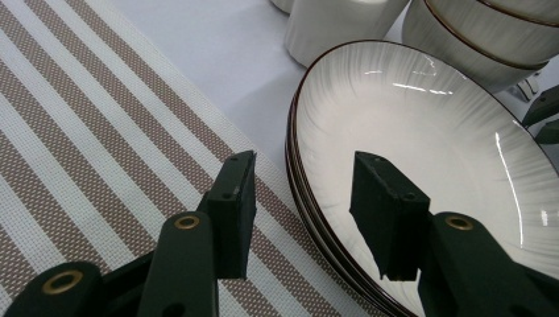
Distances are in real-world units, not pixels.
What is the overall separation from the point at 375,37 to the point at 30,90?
0.810ft

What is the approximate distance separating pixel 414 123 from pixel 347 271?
0.14 metres

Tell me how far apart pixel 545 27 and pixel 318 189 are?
17.2cm

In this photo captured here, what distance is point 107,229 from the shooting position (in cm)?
14.4

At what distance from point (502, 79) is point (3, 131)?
12.81 inches

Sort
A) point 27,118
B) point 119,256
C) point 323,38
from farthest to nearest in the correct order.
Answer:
point 323,38, point 27,118, point 119,256

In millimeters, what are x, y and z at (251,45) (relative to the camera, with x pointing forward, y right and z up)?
(236, -24, 93)

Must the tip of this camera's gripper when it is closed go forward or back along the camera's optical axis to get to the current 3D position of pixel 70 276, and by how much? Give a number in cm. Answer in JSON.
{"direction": "back", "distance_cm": 5.9}

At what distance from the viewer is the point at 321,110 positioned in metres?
0.18

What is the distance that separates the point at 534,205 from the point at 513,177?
2.1 cm

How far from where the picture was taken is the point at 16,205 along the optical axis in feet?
0.46

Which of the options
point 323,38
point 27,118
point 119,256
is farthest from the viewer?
point 323,38

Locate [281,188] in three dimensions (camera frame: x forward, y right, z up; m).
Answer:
(0.180, 0.001, -0.019)

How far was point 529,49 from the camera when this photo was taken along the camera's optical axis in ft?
0.62

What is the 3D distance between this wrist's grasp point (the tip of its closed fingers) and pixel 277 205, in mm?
64

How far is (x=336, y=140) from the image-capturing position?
0.607 ft

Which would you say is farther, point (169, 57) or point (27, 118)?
point (169, 57)

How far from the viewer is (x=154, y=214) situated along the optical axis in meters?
0.15

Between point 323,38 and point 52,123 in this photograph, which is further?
point 323,38

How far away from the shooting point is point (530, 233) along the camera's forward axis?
18.0 cm

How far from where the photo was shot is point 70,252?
0.14 m

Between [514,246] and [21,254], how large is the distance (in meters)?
0.27

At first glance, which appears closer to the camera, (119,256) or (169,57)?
(119,256)

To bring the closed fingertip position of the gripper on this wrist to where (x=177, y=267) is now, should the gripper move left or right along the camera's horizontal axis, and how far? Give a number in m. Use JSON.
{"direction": "left", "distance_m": 0.029}

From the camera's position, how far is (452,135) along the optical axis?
21.7cm

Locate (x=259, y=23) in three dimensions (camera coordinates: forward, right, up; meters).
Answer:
(0.253, -0.018, 0.120)

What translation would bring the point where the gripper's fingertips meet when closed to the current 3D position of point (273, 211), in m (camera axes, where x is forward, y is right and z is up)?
(0.057, -0.013, -0.024)
